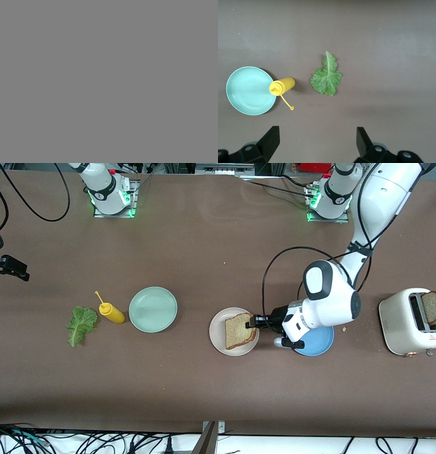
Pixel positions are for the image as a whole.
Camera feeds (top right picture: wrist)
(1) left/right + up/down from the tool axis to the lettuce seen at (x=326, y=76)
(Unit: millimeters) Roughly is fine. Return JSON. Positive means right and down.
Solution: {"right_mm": 11, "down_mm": -40}
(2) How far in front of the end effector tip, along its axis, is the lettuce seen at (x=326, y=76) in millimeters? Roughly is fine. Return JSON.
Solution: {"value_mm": 360}
